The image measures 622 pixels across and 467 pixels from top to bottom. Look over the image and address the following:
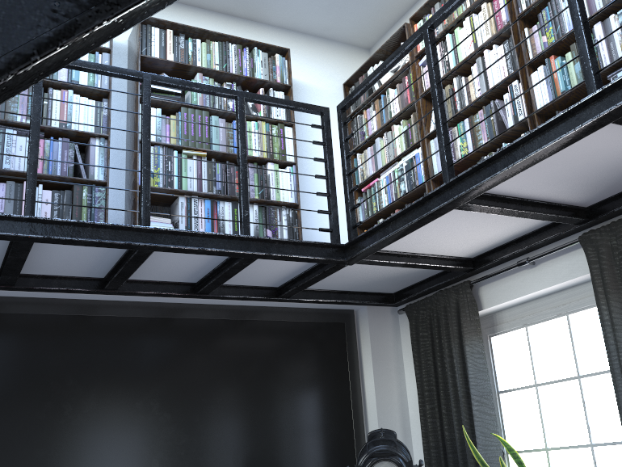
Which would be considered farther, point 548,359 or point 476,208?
point 548,359

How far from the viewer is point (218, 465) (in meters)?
4.24

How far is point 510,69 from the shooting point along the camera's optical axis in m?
3.79

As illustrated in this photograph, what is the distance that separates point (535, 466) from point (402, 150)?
6.80ft

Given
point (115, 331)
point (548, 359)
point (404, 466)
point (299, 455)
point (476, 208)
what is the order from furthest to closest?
1. point (299, 455)
2. point (115, 331)
3. point (548, 359)
4. point (404, 466)
5. point (476, 208)

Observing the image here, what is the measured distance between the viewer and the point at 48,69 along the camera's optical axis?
500 millimetres

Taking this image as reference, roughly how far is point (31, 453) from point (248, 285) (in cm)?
150

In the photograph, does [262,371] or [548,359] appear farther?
[262,371]

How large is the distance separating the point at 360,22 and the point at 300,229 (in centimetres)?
181

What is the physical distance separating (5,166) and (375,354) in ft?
8.37

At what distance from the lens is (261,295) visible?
4.52m

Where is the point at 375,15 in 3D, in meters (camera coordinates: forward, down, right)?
(5.26, -1.61, 0.48)

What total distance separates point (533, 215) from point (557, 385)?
108cm

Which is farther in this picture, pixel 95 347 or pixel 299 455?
pixel 299 455

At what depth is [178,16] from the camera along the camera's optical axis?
496 cm

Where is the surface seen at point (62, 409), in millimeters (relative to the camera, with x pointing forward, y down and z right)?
(3959, 953, -1346)

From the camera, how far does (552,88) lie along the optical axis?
349 centimetres

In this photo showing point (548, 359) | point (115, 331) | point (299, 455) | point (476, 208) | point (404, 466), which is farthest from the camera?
point (299, 455)

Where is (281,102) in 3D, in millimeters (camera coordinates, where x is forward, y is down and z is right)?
(3969, -728, -163)

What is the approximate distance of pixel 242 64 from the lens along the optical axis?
4.74m

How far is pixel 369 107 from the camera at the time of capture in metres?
5.20

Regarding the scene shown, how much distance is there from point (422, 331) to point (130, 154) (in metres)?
2.12

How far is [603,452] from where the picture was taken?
3542 millimetres
